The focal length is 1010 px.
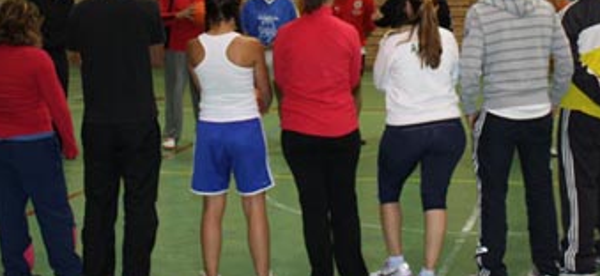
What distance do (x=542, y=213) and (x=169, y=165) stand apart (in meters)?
4.88

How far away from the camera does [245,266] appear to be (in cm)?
638

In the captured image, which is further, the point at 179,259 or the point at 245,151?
the point at 179,259

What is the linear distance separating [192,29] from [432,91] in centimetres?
554

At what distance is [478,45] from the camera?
543cm

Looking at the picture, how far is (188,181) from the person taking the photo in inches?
355

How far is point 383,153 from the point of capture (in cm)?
546

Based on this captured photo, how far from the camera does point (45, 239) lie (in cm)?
575

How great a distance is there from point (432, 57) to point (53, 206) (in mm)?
2238

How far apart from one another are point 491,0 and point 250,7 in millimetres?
4378

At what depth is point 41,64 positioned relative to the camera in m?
5.47

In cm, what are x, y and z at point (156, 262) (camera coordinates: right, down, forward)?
(-91, 79, 651)

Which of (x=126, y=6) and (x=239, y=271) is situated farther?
(x=239, y=271)

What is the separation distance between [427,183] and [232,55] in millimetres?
1243

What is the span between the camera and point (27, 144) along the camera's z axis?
555cm

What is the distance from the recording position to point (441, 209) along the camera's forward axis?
5.49 metres

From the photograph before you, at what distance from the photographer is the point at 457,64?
5.44 meters

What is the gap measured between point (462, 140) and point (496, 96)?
303 millimetres

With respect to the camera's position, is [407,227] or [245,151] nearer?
[245,151]

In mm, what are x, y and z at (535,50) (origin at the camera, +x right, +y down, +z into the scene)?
(1261, -469, 5396)

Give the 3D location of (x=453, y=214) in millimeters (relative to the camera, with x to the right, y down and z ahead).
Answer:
(1157, 578, 7622)
